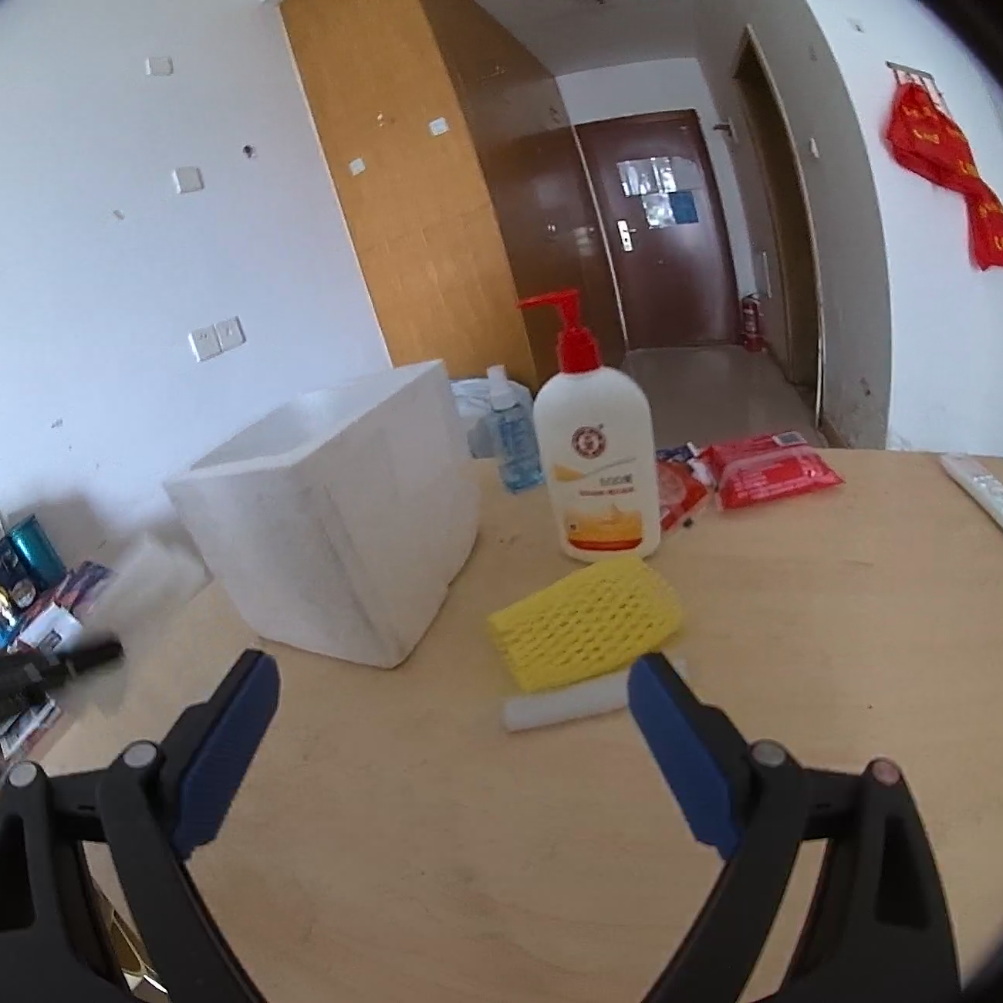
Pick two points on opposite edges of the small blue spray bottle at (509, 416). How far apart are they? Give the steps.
Actual span ≈ 12.7 cm
Opposite edges: (499, 365), (525, 490)
Span in pixels = √((525 - 499)² + (490 - 365)²) = 128 px
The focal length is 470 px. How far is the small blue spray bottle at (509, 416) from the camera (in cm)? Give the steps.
Distance from the camera = focal length × actual span / span in pixels = 470 × 12.7 / 128 = 46.6 cm
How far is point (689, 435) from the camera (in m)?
2.069
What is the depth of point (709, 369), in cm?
279.7
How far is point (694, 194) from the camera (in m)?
2.626
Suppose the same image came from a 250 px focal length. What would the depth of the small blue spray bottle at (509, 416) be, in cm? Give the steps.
Distance from the camera = focal length × actual span / span in pixels = 250 × 12.7 / 128 = 24.8 cm
